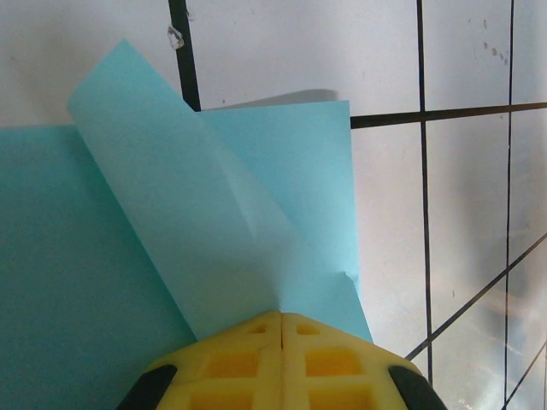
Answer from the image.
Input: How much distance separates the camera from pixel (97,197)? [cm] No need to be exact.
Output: 6 centimeters.
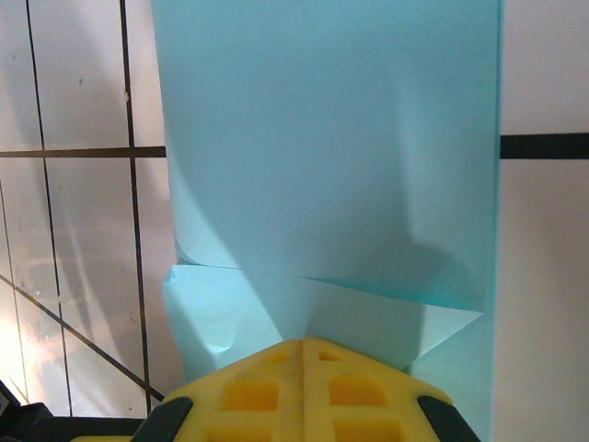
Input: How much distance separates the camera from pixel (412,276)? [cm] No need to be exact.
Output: 7 centimeters.
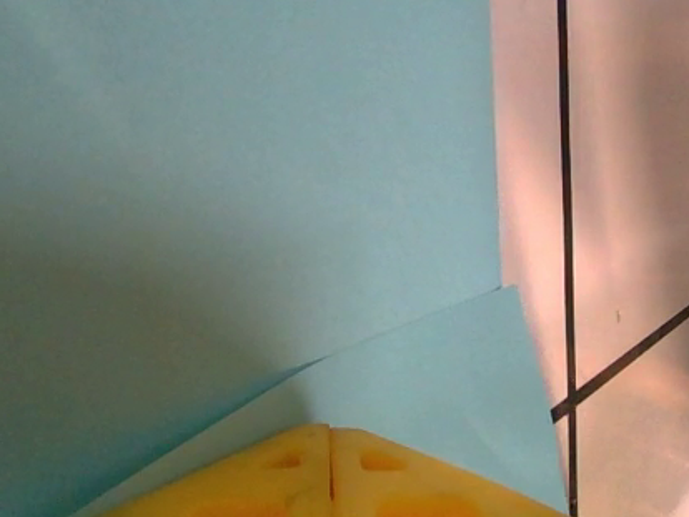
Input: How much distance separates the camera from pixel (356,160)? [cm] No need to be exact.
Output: 10 centimeters.
